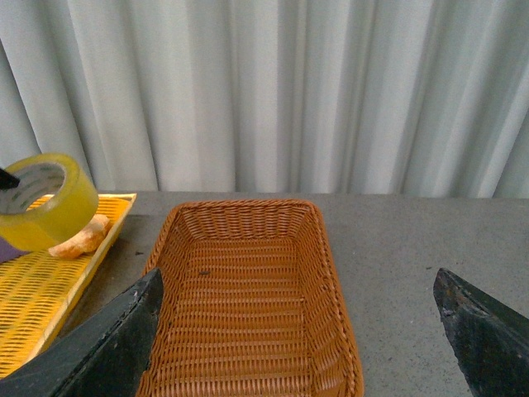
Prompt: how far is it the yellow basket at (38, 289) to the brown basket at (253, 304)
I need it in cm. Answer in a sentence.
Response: The actual distance between the yellow basket at (38, 289) and the brown basket at (253, 304) is close to 30.4 centimetres.

